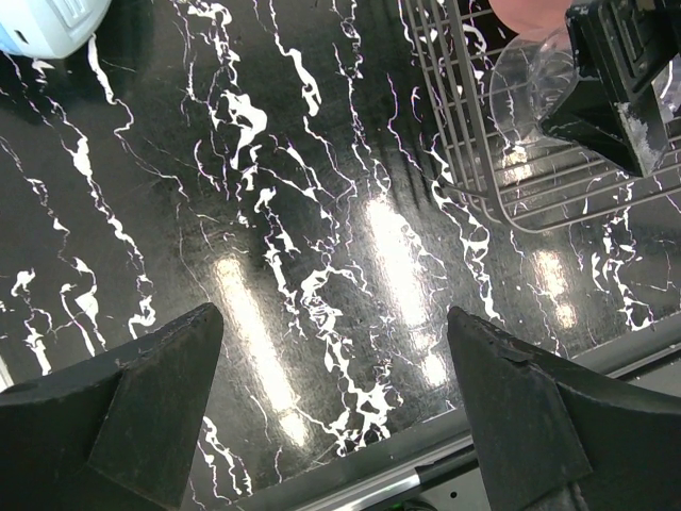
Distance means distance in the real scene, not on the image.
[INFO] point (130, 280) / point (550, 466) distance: 31.5 centimetres
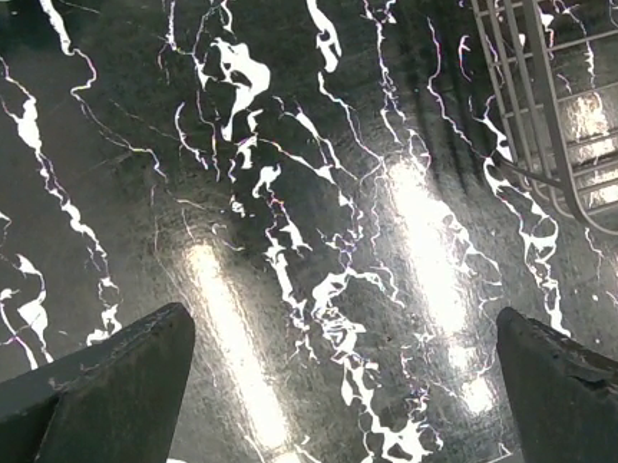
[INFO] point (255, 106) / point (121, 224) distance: 10.5 centimetres
